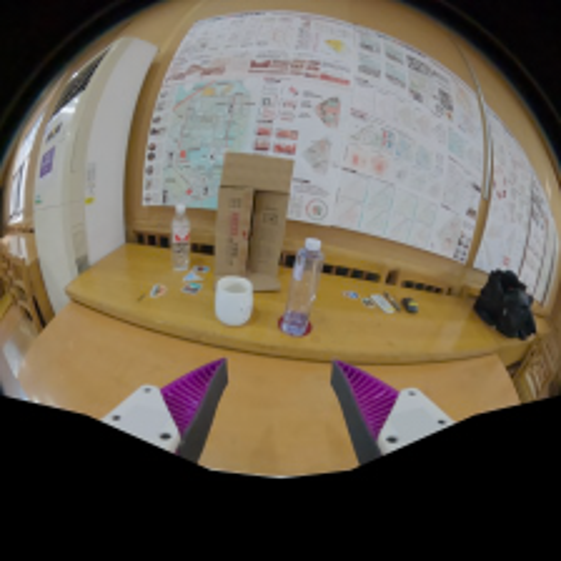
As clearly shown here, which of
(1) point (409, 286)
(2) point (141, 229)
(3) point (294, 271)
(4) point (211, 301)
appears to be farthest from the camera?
(1) point (409, 286)

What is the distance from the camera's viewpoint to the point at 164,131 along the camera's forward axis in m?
0.67

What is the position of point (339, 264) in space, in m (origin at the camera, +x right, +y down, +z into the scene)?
(0.247, -0.066, 0.905)

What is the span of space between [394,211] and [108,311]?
110.0cm

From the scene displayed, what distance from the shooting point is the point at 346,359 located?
515mm

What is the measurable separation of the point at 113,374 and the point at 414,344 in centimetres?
80.7

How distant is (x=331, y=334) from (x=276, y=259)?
0.33 meters

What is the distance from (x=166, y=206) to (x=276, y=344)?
30.41 inches

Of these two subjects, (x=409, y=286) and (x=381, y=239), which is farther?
(x=409, y=286)

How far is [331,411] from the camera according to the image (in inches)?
15.55

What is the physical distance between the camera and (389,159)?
2.319 ft

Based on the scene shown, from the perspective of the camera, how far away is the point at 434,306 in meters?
0.79

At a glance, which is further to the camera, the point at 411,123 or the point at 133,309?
the point at 411,123

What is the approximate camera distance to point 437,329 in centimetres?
63.3

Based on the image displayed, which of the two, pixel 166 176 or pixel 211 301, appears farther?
pixel 166 176

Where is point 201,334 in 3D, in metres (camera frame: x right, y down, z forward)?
(-0.190, 0.131, 0.492)

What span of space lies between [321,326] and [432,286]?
2.606 ft

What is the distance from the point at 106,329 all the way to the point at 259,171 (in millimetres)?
643

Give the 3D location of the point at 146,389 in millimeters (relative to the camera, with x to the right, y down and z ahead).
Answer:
(-72, 59, 89)

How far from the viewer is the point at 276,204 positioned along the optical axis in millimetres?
675

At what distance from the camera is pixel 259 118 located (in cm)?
66.8

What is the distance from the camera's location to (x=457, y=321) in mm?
698

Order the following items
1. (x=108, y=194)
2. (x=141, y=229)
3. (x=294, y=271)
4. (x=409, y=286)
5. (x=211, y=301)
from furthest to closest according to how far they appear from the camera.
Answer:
1. (x=409, y=286)
2. (x=141, y=229)
3. (x=108, y=194)
4. (x=211, y=301)
5. (x=294, y=271)
